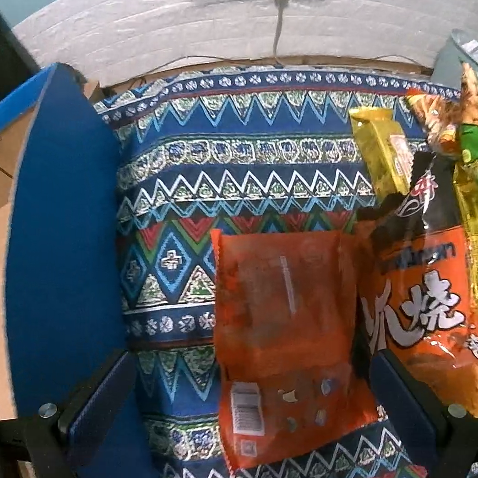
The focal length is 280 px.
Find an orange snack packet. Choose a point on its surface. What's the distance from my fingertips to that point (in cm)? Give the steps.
Where the fingertips would meet: pixel (250, 342), depth ≈ 13.1 cm
Orange snack packet: pixel (292, 397), depth ≈ 14.1 cm
Forward = object depth - fingertip depth = 14.1 - 13.1 = 1.0 cm
Right of the fingertips ≈ 2.3 cm
Down from the fingertips ≈ 3.5 cm
Straight-line distance = √(forward² + right² + down²) = √(1.0² + 2.3² + 3.5²) = 4.3 cm
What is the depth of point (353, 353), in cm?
14.9
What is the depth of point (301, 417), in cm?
13.8
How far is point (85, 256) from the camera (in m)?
0.158
